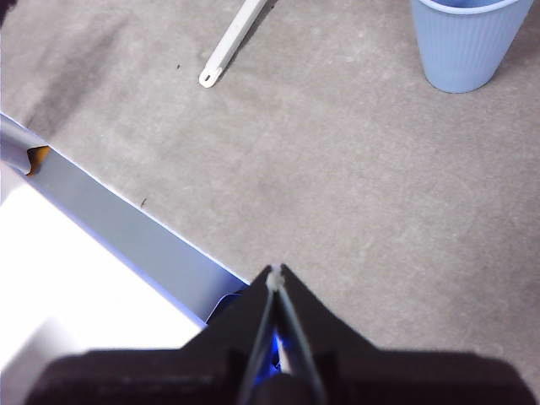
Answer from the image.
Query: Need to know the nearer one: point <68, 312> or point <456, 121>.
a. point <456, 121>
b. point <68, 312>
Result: a.
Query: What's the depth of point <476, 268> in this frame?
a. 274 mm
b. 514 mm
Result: a.
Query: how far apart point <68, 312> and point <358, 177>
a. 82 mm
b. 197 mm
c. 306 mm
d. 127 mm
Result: c.
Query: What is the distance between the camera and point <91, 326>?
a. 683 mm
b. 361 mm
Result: b.
